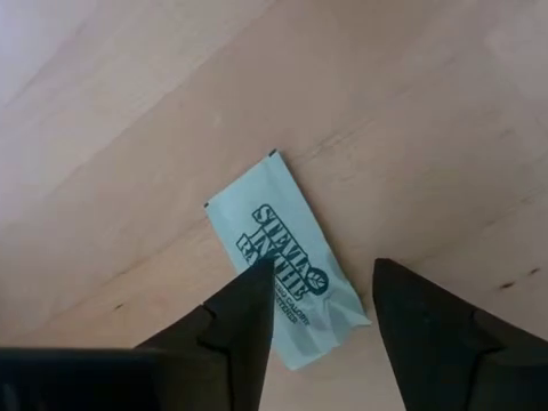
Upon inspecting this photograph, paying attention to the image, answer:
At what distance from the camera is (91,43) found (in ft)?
0.449

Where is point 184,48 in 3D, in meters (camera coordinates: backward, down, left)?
(-0.124, -0.053, 0.030)

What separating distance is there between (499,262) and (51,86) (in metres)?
0.165

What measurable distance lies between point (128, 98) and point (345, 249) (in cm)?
9.2

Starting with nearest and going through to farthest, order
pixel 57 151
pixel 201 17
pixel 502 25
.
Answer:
pixel 502 25, pixel 201 17, pixel 57 151

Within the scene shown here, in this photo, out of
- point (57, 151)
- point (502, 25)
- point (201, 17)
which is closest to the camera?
point (502, 25)

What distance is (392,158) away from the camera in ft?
0.339

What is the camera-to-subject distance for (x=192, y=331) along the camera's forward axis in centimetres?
6.2

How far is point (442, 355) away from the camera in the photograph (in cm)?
6.5

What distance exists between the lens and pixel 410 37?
0.332 ft

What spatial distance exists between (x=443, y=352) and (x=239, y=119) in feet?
0.283

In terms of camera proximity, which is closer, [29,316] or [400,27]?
[400,27]

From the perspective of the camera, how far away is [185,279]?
0.413ft

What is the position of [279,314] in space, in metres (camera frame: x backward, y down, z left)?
(-0.114, 0.034, -0.002)

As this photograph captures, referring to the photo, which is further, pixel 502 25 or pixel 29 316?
pixel 29 316

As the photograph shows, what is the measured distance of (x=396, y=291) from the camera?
84 millimetres

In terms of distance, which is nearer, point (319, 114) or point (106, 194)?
point (319, 114)

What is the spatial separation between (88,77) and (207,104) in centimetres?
5.2

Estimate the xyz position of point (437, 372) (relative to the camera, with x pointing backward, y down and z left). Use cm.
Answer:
(-6.7, 3.1, -3.0)

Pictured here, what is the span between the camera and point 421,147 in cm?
10.1

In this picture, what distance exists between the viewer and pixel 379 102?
0.104 meters

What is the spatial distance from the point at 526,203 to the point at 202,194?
0.093 metres

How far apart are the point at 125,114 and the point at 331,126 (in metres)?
0.075
